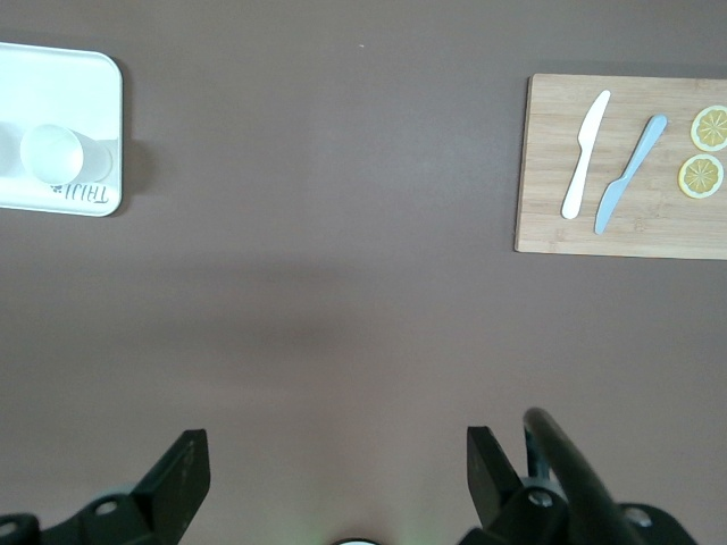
Question: Is the surface at 183,177 more distant from the camera than 40 cm? Yes or no?
Answer: Yes

Question: What's the depth to the surface at 85,22, in centimetres? Number only.
Answer: 59.0

Question: What's the distance to the surface at 641,47 from the camera position, in centimetres? Number only.
Answer: 58.6

Question: At what distance from the camera does the surface at 569,168 appear, in centimetres? Number only.
Answer: 59.9

Question: Give the 3D distance separating the surface at 105,56 and the surface at 183,177. (Unit: centimetres) Number only.
Answer: 18.7

Question: Of the surface at 649,119 and the surface at 617,511, is the latter farther from the camera? Yes or no?
Answer: No

Question: what is distance of the surface at 105,56 to the camera
(Unit: centimetres) Number only.
Answer: 58.9

